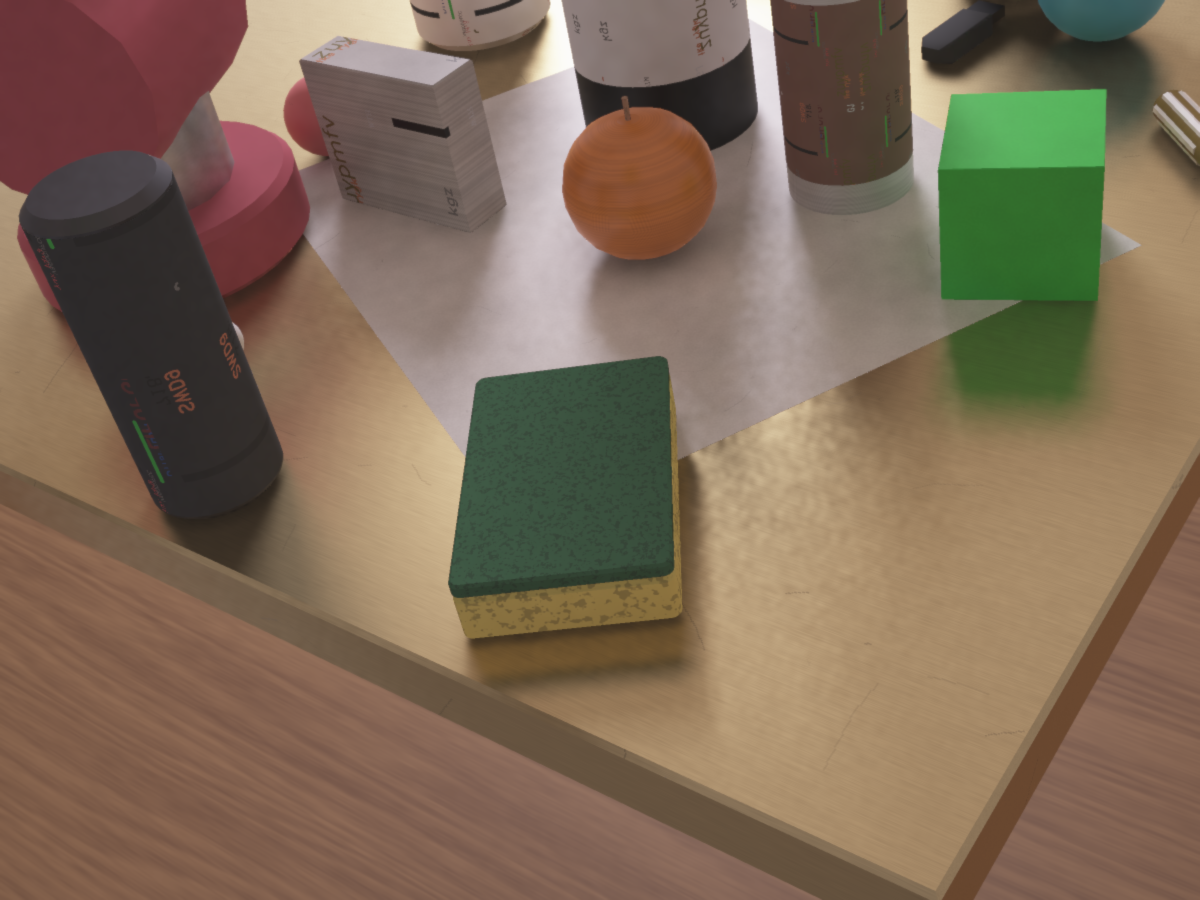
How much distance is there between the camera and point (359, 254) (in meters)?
0.704

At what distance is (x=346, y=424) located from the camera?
0.601 metres

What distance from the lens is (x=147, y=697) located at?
1.638 metres

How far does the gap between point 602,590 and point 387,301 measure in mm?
240

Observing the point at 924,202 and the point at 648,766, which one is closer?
the point at 648,766

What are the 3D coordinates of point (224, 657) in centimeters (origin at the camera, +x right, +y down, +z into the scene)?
(-42.1, 23.2, 166.6)

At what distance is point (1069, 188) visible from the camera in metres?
0.552

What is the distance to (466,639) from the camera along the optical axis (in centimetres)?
49.7

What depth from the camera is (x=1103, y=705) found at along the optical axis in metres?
1.414

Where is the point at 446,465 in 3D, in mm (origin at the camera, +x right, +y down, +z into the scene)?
(-59, 6, 570)

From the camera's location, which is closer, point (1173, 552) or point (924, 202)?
point (924, 202)

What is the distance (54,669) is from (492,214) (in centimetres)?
119.9

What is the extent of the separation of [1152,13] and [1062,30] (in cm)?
4.2

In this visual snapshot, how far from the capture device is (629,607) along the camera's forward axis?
483 millimetres

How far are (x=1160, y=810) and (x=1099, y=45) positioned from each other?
816mm

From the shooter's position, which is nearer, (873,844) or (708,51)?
(873,844)

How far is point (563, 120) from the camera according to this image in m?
0.774
